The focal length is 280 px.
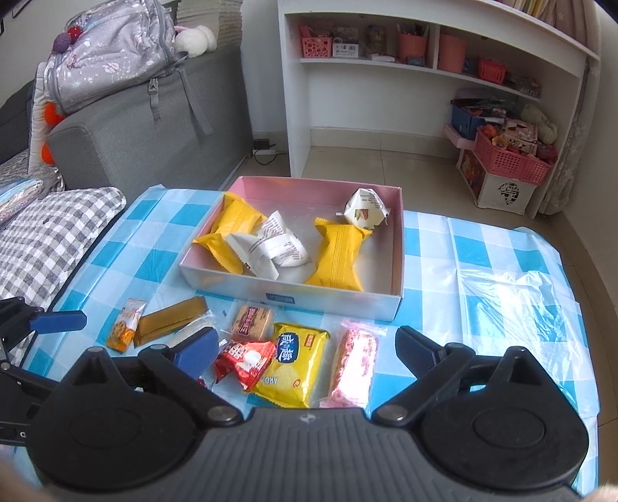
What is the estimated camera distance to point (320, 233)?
0.372 m

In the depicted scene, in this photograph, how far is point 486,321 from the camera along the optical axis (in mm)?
289

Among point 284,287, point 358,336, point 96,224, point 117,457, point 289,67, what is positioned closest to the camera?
point 117,457

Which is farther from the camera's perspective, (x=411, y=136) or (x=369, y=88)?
(x=411, y=136)

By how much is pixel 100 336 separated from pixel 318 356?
0.284 meters

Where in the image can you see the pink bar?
(353, 365)

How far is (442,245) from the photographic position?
37.6cm

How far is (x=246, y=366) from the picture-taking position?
246mm

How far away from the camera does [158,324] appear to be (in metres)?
0.303

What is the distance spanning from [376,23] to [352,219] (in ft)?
3.186

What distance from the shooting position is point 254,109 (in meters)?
1.128

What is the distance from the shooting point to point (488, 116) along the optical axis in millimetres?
821

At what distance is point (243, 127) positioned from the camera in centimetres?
107.5

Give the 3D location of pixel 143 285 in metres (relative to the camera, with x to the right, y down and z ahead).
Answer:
(-0.225, 0.032, 0.353)

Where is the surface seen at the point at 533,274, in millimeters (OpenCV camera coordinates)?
(335, 18, 326)

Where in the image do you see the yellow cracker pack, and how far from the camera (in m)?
(293,363), 0.250 m

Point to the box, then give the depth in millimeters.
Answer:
[347,305], 294 millimeters

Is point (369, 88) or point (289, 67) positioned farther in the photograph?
point (369, 88)

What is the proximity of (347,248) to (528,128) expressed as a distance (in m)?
0.929

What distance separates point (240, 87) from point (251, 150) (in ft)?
1.019
